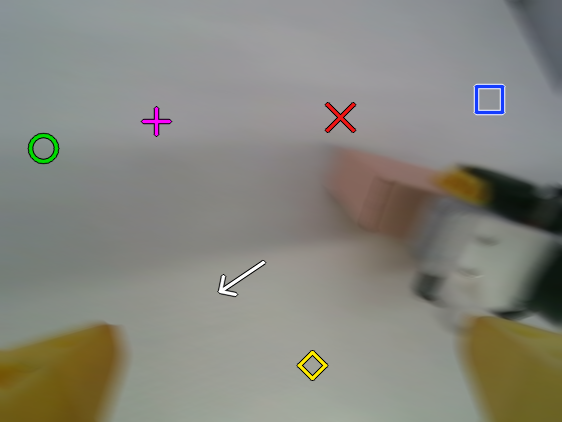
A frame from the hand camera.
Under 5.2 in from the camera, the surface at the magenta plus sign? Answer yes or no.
No.
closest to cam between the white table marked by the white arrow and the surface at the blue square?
The white table marked by the white arrow.
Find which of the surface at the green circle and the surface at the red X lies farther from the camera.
The surface at the red X.
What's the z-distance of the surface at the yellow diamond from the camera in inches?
11 in.
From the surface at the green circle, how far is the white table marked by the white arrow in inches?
7 in.
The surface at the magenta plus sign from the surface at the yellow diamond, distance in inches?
10 in.
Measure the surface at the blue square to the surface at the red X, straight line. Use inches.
12 in.
